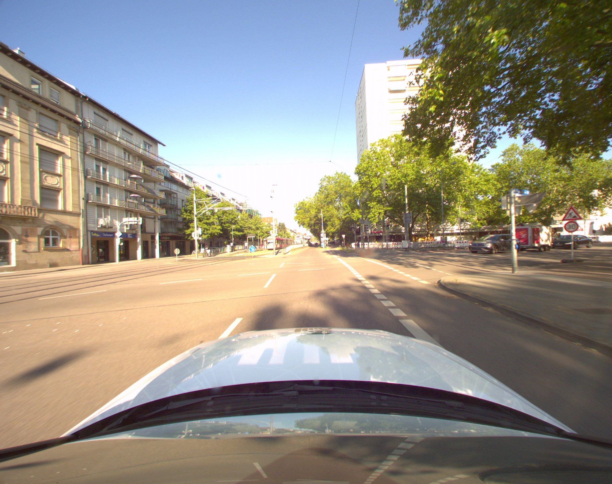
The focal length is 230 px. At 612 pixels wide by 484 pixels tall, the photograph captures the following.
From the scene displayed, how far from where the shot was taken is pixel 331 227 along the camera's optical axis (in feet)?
222

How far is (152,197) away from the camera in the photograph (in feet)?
121

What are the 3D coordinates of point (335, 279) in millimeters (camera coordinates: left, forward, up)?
(-947, 8704, -1464)

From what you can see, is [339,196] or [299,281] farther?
[339,196]

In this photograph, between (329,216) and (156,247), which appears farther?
(329,216)

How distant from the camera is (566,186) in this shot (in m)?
40.6

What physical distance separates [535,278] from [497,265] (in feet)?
16.7

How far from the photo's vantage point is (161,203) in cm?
4358

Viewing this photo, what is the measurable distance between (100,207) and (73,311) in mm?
30368

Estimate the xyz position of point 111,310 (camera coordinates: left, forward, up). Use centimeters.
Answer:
(463, 531, -160)

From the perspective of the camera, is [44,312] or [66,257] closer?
[44,312]

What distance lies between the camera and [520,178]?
138 feet

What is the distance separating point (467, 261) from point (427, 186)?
26.0 m

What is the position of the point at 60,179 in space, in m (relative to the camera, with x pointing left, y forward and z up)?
(25.29, 23.16, 6.05)

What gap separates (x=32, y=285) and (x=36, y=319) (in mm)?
7709

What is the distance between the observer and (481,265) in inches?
471

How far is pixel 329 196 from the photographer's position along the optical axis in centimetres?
6320

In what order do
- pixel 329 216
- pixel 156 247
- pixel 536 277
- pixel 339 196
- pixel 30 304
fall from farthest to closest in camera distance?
pixel 339 196
pixel 329 216
pixel 156 247
pixel 536 277
pixel 30 304

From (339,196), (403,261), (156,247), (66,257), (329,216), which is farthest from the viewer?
(339,196)

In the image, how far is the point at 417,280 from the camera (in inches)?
325

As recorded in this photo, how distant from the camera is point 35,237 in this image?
2094cm

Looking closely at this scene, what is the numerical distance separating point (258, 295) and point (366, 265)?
811 centimetres

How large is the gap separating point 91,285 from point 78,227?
909 inches
